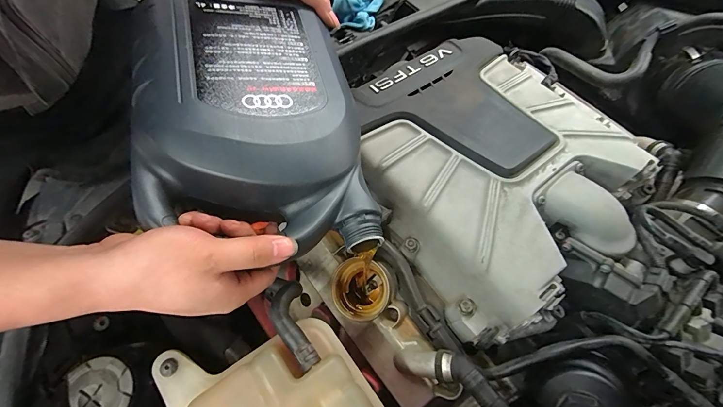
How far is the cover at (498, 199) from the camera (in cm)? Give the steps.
Endpoints: (386, 72), (553, 323)
Physical size ≈ 40.4 cm
Apparent size = √((553 − 386)² + (323 − 72)²) = 301 px
Focal length ≈ 330 px
Distance from the camera = focal length × physical size ÷ apparent size = 330 × 40.4 ÷ 301 = 44.3 cm
